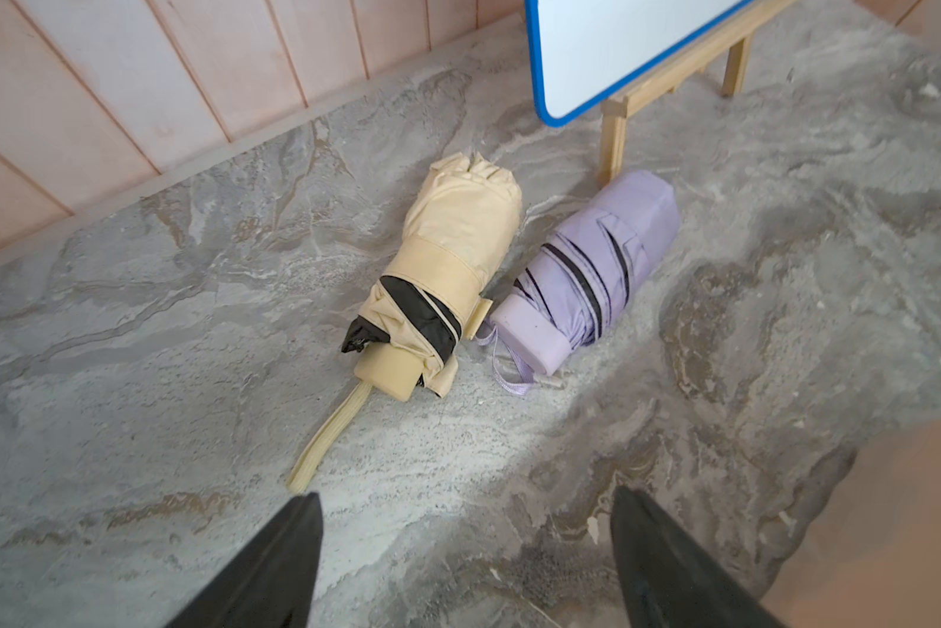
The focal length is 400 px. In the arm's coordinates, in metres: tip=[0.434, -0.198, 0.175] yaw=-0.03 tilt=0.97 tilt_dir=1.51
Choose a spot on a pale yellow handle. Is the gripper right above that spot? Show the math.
Pale yellow handle: at (345, 412)
Where the gripper would land: (458, 511)
Error right in the picture ≈ -0.070 m
Error up in the picture ≈ 0.050 m
Picture right, in the arm's axes = (cos(yaw), sin(yaw)) = (cos(-0.03), sin(-0.03)) = (1.000, -0.030)
Picture up, in the arm's axes = (-sin(yaw), cos(yaw)) = (0.030, 1.000)
Move = error right * picture right + error up * picture up = -0.070 * (1.000, -0.030) + 0.050 * (0.030, 1.000) = (-0.069, 0.052) m
New position = tip + move = (0.434, -0.198) + (-0.069, 0.052) = (0.365, -0.146) m
Length of the move = sqrt((-0.069)^2 + 0.052^2) = 0.086 m
Lined up (within 0.02 m)? 0.086 >= 0.02, so no
